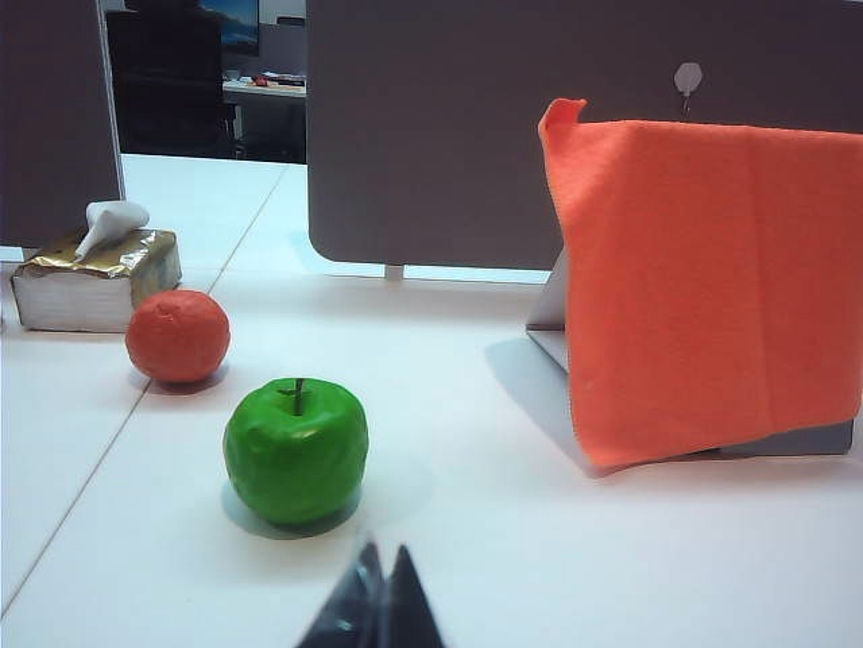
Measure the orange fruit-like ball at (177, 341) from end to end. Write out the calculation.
Actual size ≈ 7.0 cm
Opposite edges: (177, 289), (177, 384)
Size in the image = 384 − 289 = 95 px
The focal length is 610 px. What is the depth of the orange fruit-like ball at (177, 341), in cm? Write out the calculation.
Depth = focal length × actual size / size in the image = 610 × 7.0 / 95 = 44.9 cm
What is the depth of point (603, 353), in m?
0.418
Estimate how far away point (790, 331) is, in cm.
43.9
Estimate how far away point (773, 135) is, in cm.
42.6
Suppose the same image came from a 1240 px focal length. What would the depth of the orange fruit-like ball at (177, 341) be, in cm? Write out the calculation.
Depth = focal length × actual size / size in the image = 1240 × 7.0 / 95 = 91.4 cm
